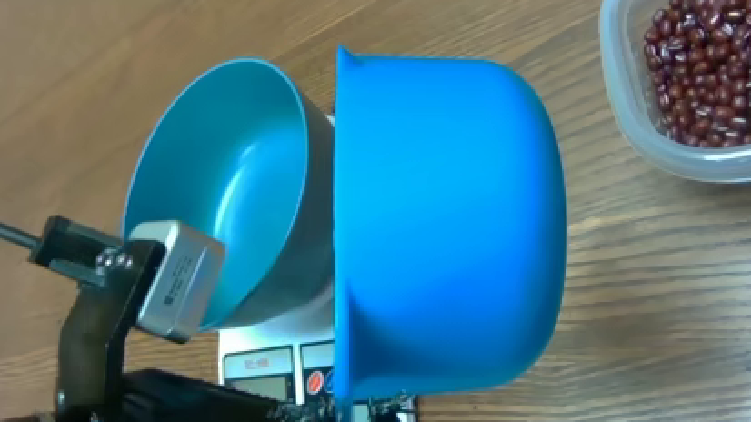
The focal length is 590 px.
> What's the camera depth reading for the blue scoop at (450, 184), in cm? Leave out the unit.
9.1
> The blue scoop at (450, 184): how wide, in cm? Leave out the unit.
3.7
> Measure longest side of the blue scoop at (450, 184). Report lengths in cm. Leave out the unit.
5.8
